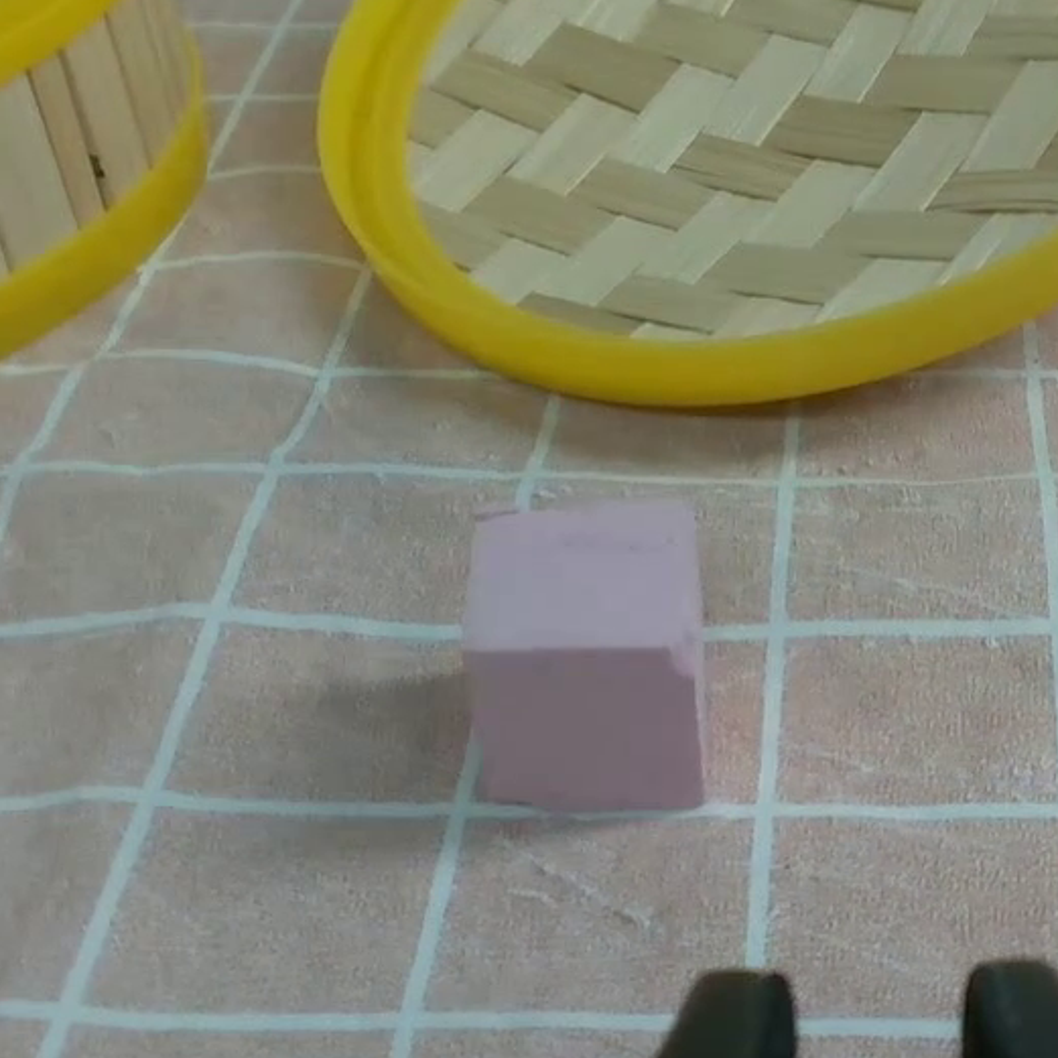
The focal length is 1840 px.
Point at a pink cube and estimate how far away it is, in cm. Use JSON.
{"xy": [587, 654], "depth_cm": 27.2}
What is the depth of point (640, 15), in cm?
46.3
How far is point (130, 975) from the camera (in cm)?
27.4
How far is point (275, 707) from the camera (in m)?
0.314
